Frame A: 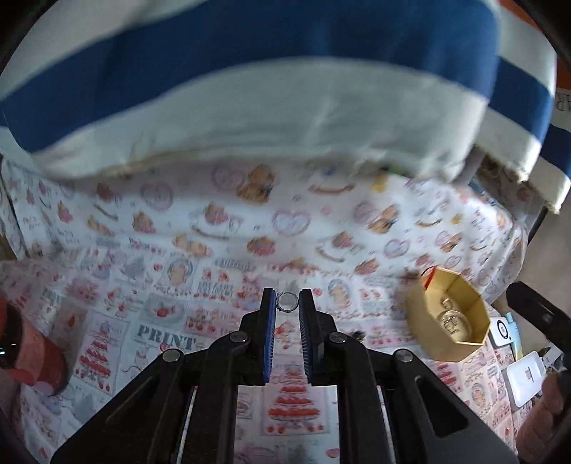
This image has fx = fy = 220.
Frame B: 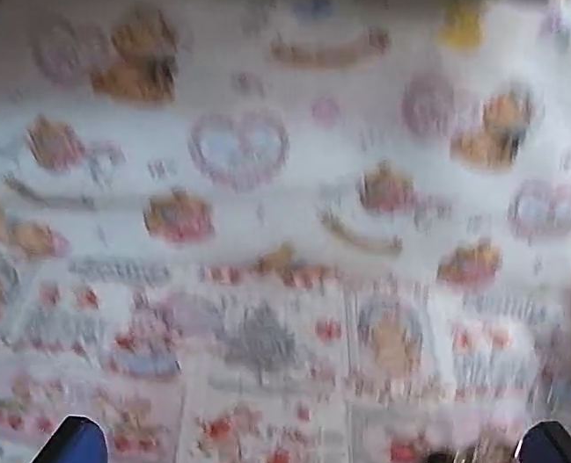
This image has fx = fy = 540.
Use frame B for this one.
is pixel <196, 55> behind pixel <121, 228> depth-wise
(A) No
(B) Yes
(A)
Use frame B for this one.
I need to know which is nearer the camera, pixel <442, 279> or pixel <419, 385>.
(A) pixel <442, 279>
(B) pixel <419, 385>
(B)
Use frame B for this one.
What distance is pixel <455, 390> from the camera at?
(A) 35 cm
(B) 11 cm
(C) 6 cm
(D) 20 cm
(D)
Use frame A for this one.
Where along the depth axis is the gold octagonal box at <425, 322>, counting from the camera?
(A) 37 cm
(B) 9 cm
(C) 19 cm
(C)
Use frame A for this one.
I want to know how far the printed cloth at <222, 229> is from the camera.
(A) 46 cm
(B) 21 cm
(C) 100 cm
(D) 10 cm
(B)
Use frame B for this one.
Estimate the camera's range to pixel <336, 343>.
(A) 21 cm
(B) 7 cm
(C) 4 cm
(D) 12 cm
(A)
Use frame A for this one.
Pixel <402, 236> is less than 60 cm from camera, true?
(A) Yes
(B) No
(A)
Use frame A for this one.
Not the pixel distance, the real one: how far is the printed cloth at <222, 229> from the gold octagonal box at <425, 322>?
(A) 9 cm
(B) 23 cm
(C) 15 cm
(B)
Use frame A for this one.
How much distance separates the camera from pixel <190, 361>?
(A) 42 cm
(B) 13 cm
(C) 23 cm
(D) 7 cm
(D)
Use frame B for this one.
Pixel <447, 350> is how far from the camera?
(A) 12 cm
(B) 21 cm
(B)
